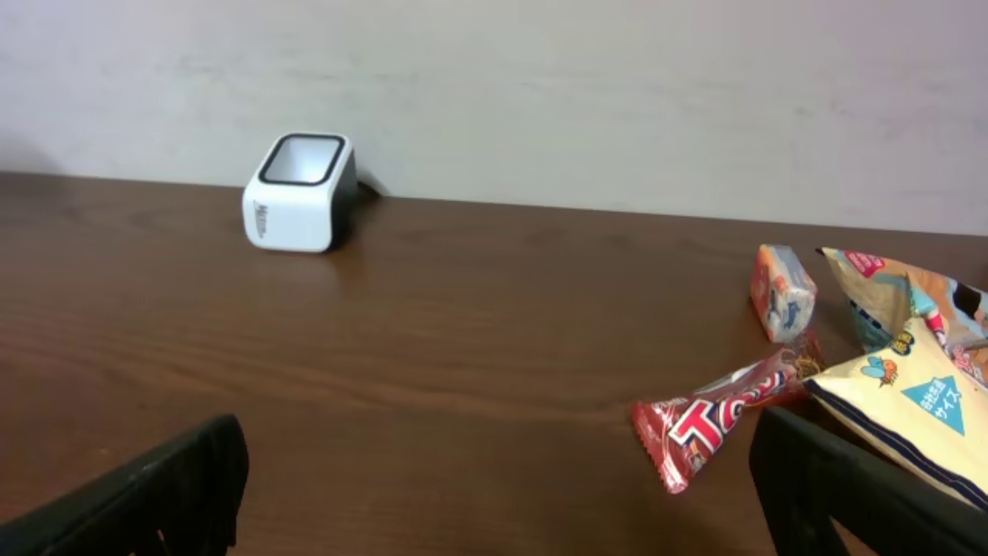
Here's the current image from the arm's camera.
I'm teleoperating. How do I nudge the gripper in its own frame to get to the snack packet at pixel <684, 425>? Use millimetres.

The fingertips will meet the snack packet at pixel <684, 425> after a gripper-frame move of 120 mm right, 142 mm down and 173 mm forward.

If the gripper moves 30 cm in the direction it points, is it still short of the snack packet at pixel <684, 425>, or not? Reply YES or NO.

NO.

